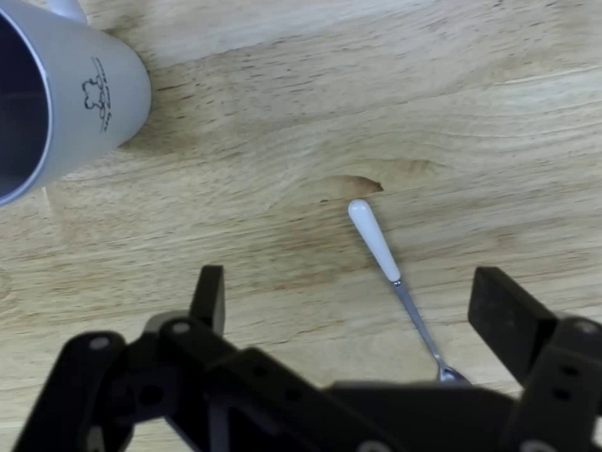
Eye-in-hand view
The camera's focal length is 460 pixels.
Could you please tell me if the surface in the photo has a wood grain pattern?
Yes, it does.
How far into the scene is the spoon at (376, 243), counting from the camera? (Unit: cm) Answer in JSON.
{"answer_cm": 29.9}
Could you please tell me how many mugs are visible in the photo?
There is one mug visible.
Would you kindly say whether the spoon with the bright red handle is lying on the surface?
A spoon is lying on the surface, but its handle is white rather than bright red.
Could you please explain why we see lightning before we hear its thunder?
Light travels through air much faster than sound does, so the flash reaches us first.
